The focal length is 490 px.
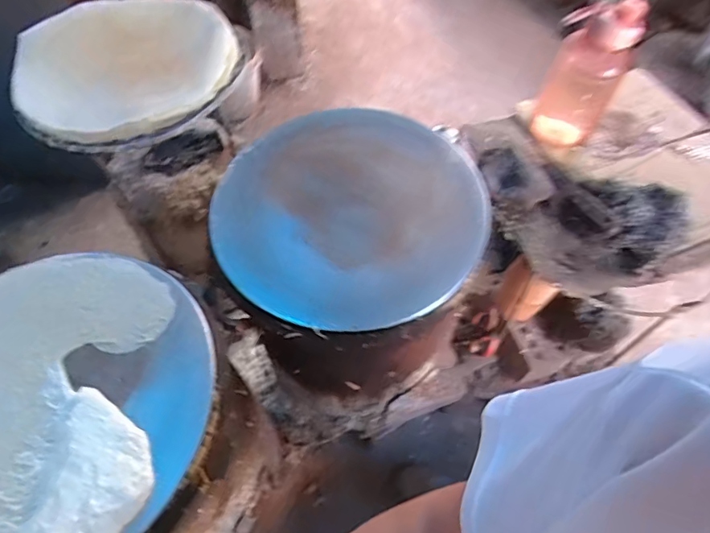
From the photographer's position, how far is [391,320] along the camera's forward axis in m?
0.61

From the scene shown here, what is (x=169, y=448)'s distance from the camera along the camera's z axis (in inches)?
19.20

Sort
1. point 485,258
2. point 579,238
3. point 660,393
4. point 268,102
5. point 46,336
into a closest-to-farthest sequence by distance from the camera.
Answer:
1. point 660,393
2. point 46,336
3. point 485,258
4. point 579,238
5. point 268,102

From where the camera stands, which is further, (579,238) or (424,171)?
(579,238)

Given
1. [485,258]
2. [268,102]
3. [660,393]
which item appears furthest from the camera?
[268,102]

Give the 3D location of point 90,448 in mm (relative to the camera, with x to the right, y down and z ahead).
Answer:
(-255, 175, 471)

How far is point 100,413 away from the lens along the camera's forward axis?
0.49 metres

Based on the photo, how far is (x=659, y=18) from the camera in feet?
6.76

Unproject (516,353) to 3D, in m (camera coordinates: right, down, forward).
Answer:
(0.340, 0.184, 1.050)

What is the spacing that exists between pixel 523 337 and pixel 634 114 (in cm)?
48.9

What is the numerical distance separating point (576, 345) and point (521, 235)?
1.276 ft

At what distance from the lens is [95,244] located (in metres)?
1.71

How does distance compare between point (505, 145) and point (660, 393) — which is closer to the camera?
point (660, 393)

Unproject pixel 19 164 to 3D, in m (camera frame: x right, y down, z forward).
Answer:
(-1.239, -0.376, 1.801)

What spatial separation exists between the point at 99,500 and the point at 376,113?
0.61 metres

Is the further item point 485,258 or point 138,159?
point 138,159

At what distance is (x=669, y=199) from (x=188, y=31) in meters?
0.85

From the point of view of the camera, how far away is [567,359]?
106.9cm

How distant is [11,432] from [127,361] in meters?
0.12

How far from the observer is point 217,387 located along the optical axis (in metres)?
0.53

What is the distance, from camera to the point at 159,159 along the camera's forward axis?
102.9 centimetres

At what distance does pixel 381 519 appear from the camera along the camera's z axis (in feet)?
1.26

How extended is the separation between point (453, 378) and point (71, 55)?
3.164 feet
